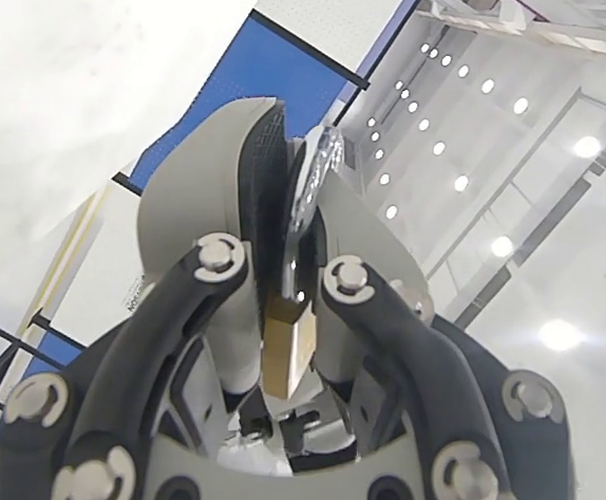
<question>Give me the depth of pixel <510, 11>. I need it in mm. Digits only.</question>
<answer>7144</answer>
<question>Compared with pixel <508, 289>, is pixel <84, 304> farther from the camera?</question>
<answer>No</answer>
<question>From the camera, how far is pixel <148, 50> (mm)? Digits only.</question>
<answer>333</answer>
<question>How far from the camera would you say pixel <188, 376> is (mm)? Digits only.</question>
<answer>88</answer>
<question>delta depth pixel <168, 74> vs pixel <173, 380> (mm)? Digits only.</question>
<answer>363</answer>
